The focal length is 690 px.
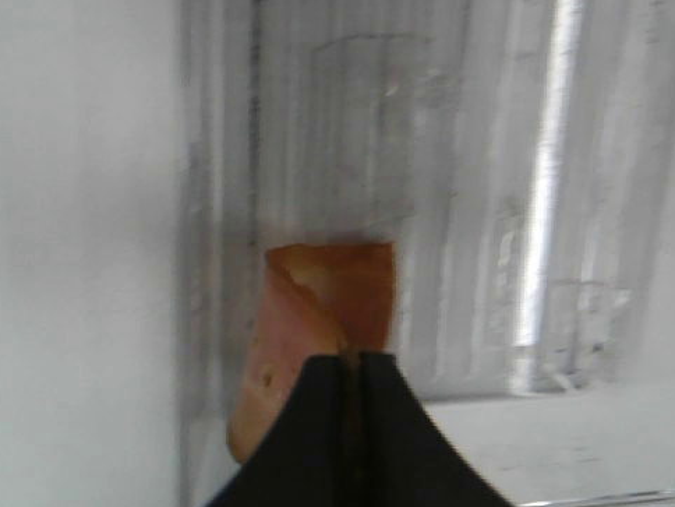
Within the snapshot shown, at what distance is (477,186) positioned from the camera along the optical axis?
194mm

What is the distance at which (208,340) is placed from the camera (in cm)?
19.3

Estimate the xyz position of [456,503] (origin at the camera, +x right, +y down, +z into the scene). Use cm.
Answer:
(1.3, 2.7, 7.5)

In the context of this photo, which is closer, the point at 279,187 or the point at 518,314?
the point at 279,187

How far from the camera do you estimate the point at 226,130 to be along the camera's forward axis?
0.178 meters

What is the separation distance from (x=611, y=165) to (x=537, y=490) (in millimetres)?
108

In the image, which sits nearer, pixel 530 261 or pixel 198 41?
pixel 198 41

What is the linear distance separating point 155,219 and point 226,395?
0.180 ft

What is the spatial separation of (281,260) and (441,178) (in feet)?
0.165

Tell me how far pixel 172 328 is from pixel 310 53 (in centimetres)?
8.3

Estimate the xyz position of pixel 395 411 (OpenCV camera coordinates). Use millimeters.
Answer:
(8, 22, 96)

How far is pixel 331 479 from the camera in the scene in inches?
3.22

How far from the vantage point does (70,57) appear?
0.546 ft

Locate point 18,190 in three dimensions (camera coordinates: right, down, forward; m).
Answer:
(-0.079, -0.016, 0.173)

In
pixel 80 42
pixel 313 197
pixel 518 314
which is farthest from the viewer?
pixel 518 314

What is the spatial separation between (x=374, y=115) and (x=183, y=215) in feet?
0.189

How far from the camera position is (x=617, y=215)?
204mm

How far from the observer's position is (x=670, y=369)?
0.738 ft

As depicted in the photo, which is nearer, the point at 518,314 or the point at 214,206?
the point at 214,206

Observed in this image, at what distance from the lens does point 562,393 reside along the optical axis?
0.220 m

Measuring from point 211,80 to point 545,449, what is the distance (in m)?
0.154

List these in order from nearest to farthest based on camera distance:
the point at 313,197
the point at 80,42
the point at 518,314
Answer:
the point at 80,42
the point at 313,197
the point at 518,314

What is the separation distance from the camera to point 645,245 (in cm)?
21.0
